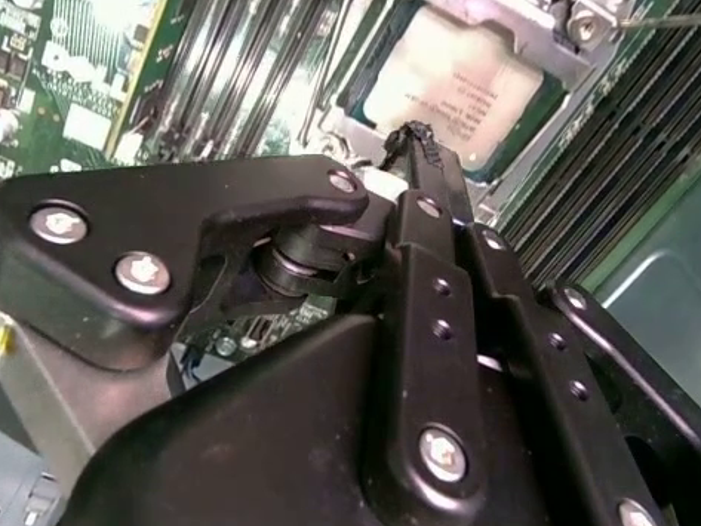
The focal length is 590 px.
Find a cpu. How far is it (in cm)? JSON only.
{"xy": [476, 95], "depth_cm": 17.6}
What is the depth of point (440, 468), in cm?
6.2
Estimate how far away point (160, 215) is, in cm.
8.2
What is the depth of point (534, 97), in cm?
17.7
